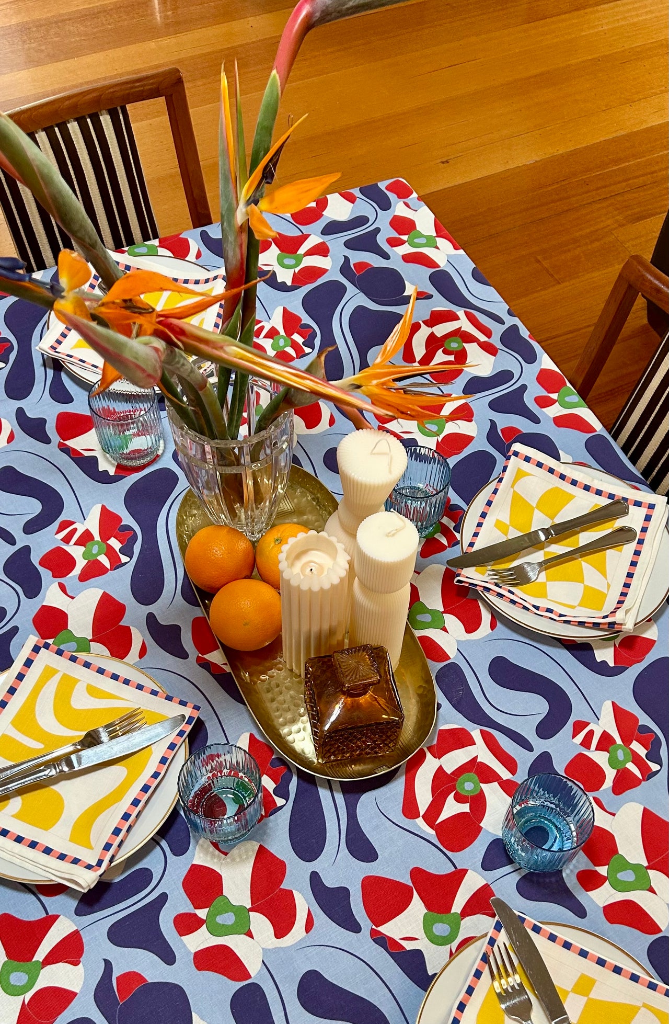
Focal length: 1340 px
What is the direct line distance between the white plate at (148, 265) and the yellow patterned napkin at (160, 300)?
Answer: Roughly 0.3 feet
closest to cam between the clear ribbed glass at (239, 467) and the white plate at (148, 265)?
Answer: The clear ribbed glass
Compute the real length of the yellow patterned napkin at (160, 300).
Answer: Roughly 0.8 feet
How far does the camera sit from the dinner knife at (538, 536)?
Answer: Roughly 5.1 feet
